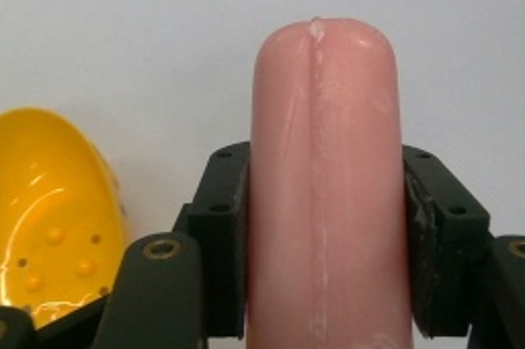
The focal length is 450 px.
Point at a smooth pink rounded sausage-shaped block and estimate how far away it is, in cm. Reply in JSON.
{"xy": [329, 331], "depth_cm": 7.9}
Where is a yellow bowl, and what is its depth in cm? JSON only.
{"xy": [21, 247], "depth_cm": 19.0}
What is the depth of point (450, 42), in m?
0.28
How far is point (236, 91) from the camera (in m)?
0.26
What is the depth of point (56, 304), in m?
0.18
